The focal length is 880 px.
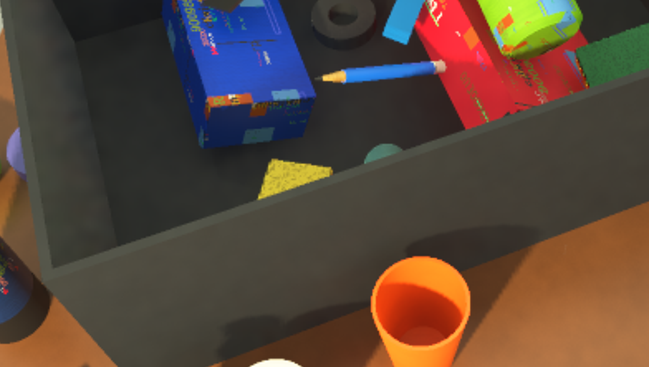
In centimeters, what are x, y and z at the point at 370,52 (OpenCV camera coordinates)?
(4.7, -13.8, 91.9)

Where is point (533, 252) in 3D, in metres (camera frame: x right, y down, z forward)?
(0.189, 0.063, 0.788)

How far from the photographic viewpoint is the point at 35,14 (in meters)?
0.796

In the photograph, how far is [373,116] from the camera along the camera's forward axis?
2.879 ft

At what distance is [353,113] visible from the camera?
88.2 centimetres

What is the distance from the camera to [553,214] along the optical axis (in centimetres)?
75.1

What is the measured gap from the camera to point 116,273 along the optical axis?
1.962ft

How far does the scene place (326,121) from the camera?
0.880 meters

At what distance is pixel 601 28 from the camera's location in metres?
0.904

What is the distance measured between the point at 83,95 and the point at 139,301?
1.124 ft

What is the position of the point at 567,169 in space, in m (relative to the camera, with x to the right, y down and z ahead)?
(0.193, -0.010, 0.688)

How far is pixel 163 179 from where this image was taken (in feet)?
2.842

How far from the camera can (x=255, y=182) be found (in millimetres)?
853
